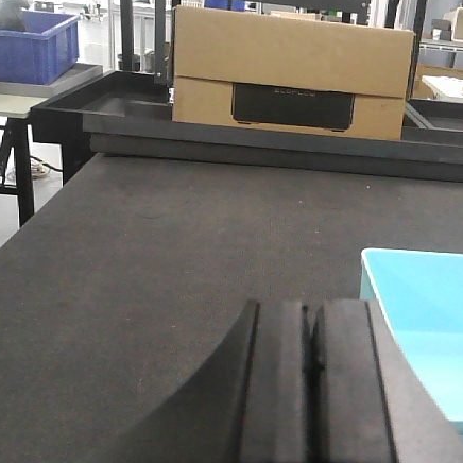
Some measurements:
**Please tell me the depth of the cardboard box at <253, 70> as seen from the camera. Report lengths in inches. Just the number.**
40.2

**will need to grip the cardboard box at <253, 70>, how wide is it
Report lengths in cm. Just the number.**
21.2

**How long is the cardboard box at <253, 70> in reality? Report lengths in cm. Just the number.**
45.4

